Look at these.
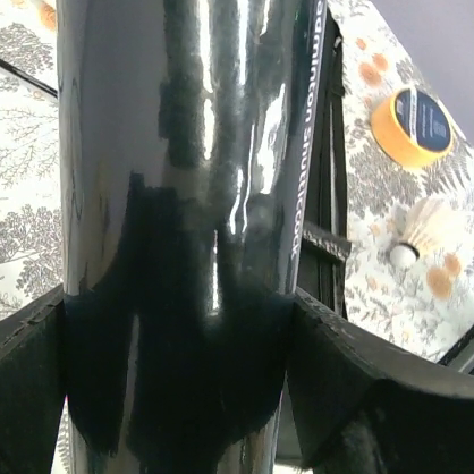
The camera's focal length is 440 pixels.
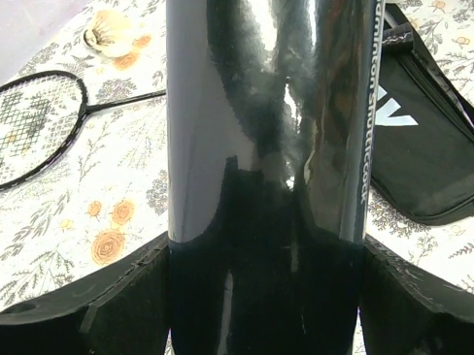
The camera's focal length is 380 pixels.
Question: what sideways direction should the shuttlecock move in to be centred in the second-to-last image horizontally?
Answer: left

